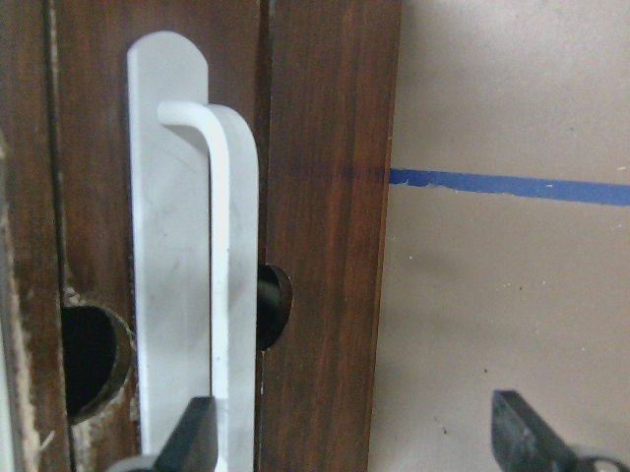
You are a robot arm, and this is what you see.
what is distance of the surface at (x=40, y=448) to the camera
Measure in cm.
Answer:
13.2 cm
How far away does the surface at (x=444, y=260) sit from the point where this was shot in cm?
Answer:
26.7 cm
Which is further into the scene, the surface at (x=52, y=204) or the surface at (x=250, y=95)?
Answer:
the surface at (x=250, y=95)
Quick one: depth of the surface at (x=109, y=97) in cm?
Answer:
13.3 cm
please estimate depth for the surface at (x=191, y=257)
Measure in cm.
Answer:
15.9 cm
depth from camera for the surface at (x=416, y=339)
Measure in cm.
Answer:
28.4 cm
